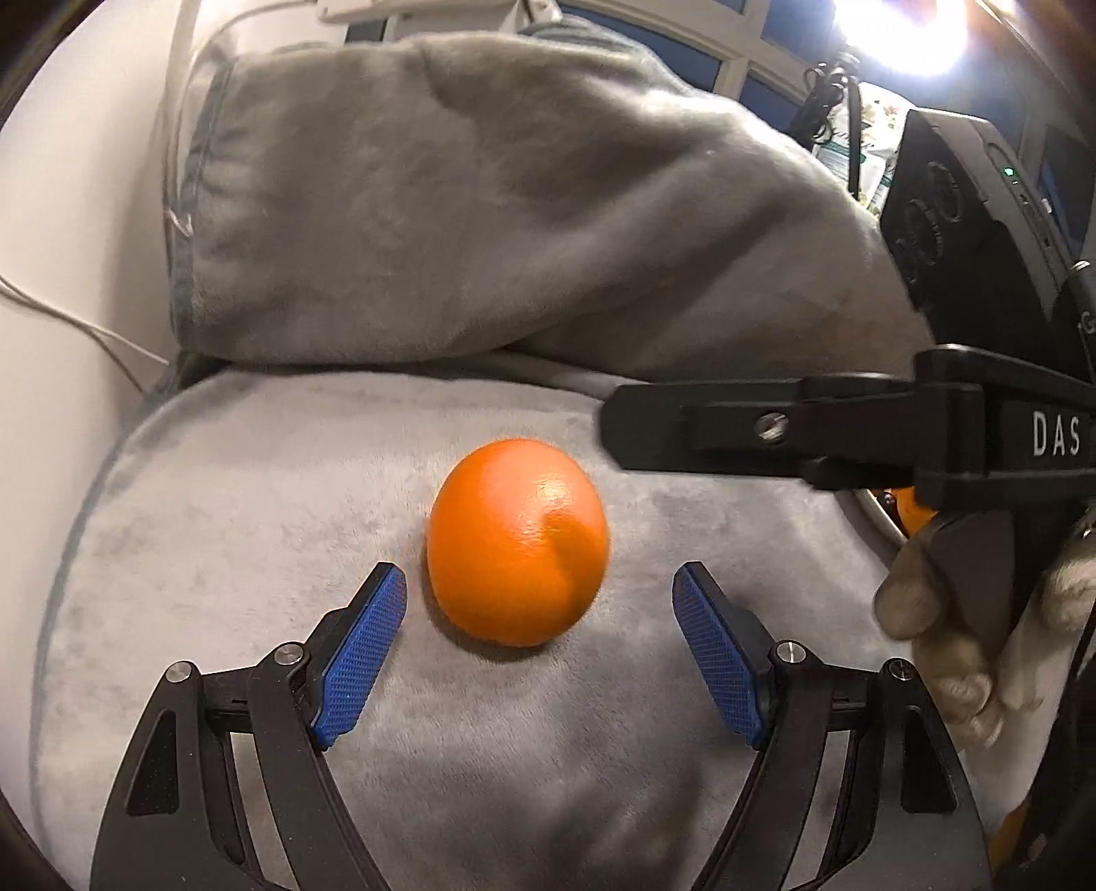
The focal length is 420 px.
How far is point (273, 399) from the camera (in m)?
0.194
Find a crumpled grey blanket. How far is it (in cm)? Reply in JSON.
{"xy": [514, 219], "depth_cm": 18.5}
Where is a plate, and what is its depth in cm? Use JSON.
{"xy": [874, 517], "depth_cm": 23.8}
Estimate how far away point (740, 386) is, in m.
0.060
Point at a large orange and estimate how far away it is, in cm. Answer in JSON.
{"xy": [518, 541], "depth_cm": 11.9}
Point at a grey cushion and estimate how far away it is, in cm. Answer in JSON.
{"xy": [240, 520], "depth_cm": 14.4}
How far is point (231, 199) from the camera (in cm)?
13.4
